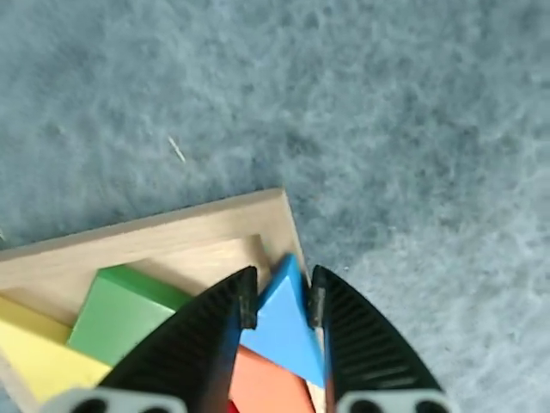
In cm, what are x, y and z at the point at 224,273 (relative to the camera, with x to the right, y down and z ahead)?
(-2.0, 2.2, 12.7)

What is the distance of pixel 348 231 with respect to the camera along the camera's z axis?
0.398 ft

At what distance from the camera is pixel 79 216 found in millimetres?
122

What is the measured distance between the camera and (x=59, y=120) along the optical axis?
109mm

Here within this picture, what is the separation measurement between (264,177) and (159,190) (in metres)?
0.03

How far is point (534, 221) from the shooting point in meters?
0.12

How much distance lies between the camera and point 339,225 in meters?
0.12

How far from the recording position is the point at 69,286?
4.96 inches

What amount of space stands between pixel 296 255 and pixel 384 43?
0.06 metres

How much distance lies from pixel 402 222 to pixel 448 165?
0.070 feet

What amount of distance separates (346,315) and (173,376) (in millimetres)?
44

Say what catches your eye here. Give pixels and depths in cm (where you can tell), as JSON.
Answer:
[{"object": "tray", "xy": [172, 228], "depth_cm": 11.2}, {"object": "blue triangle", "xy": [290, 335]}]

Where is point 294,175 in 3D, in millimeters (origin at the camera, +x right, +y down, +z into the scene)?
(3, -9, 114)

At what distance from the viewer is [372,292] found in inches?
5.15

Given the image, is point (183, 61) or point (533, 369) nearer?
point (183, 61)

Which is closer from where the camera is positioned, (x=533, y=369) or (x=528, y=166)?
(x=528, y=166)

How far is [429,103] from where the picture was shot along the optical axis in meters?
0.10

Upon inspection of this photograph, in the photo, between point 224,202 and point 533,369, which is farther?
point 533,369
